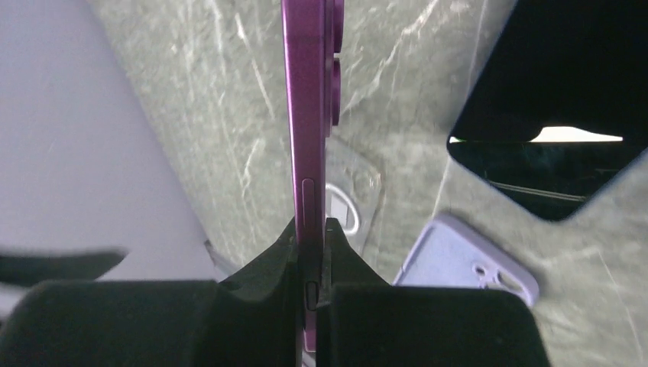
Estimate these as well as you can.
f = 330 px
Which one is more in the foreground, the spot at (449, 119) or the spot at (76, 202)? spot at (449, 119)
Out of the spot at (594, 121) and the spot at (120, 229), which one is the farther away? spot at (120, 229)
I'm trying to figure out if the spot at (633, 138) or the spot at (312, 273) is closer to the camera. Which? spot at (312, 273)
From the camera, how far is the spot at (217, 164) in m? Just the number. 0.506
